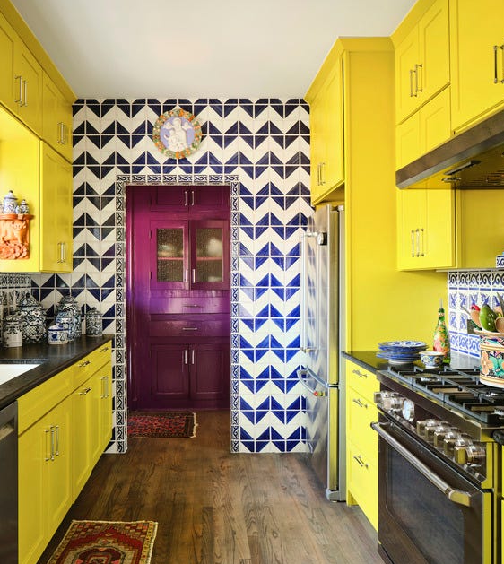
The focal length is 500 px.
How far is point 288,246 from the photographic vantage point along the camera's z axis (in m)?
3.85

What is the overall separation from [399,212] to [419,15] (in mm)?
1013

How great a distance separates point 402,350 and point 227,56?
6.82 feet

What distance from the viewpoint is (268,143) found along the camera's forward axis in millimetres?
3840

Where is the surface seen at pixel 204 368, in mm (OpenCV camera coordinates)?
(-509, 924, 5301)

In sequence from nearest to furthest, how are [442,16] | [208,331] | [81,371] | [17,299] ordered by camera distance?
[442,16] < [81,371] < [17,299] < [208,331]

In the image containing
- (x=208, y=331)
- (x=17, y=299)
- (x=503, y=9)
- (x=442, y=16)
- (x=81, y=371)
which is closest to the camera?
(x=503, y=9)

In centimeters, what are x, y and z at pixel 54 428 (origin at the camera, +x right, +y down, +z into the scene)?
(-94, 69, 230)

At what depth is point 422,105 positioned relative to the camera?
8.53 feet

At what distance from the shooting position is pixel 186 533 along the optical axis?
8.44 feet

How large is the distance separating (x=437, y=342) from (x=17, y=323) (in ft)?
8.18

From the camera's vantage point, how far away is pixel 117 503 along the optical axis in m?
2.90

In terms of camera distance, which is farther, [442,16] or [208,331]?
[208,331]

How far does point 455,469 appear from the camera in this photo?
156 cm

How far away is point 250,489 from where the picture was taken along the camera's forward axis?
3152 mm

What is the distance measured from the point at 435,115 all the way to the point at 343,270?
95 centimetres

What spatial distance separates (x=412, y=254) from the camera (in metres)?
2.78

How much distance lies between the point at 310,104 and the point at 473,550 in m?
3.20

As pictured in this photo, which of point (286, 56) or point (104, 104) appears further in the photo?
point (104, 104)

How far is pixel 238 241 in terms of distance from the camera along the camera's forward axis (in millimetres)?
3814

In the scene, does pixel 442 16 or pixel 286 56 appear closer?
pixel 442 16

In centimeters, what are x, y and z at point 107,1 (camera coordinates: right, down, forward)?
(-73, -141, 248)

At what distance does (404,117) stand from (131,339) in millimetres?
3523
